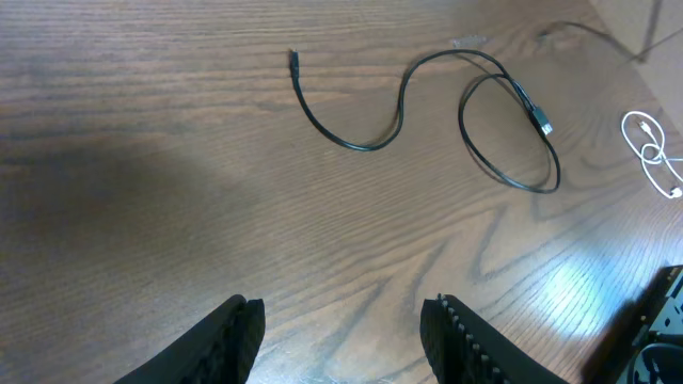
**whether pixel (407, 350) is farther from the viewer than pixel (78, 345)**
yes

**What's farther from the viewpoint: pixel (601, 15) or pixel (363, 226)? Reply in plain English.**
It would be pixel (601, 15).

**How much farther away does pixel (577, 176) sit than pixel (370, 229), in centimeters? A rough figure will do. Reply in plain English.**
That's about 18 cm.

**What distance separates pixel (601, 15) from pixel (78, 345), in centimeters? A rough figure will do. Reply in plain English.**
The distance is about 105 cm.

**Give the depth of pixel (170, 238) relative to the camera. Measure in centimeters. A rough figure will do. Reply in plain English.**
It's 25 cm away.

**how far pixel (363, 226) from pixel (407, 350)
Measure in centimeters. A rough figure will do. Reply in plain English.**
The distance is about 11 cm.

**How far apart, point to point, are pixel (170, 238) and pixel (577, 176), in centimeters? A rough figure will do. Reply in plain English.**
Around 53 cm.

